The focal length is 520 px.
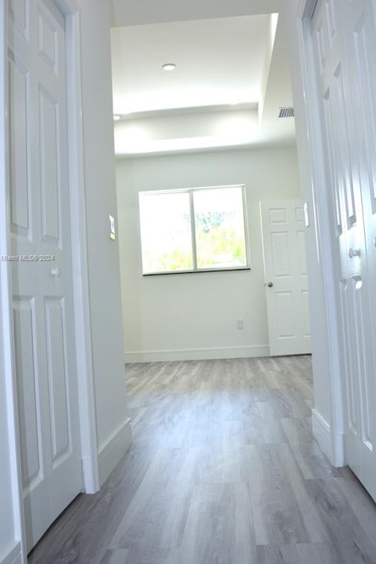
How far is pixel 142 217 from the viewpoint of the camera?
22.0 feet

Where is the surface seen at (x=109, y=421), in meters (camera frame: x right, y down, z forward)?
(-0.35, 0.62, 2.35)

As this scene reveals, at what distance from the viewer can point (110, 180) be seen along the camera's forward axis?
8.72ft

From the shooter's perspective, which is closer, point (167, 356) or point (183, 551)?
point (183, 551)

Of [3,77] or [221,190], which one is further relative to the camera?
[221,190]

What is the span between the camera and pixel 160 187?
6644mm

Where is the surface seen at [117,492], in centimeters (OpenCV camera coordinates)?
(-27, 81, 204)

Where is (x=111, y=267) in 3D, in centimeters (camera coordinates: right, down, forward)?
(-38, -7, 261)

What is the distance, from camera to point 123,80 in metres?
5.03

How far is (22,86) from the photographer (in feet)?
5.54

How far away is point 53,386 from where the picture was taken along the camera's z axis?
6.01ft

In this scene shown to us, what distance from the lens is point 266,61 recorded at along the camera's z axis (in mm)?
4528

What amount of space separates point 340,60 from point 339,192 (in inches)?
18.7

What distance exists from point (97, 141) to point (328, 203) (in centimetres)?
112

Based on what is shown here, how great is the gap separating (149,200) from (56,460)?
5187 mm

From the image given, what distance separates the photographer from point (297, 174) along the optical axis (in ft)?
21.4

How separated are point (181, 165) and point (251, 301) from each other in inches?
76.9

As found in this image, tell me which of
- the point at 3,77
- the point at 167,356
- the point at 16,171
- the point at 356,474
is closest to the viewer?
the point at 3,77

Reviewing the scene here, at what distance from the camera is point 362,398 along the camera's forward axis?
6.00 ft

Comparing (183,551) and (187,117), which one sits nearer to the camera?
(183,551)

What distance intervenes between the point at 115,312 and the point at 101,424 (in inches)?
23.1

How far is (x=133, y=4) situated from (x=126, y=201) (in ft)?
11.0

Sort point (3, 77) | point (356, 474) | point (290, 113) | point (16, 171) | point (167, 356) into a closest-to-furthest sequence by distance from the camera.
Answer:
point (3, 77)
point (16, 171)
point (356, 474)
point (290, 113)
point (167, 356)
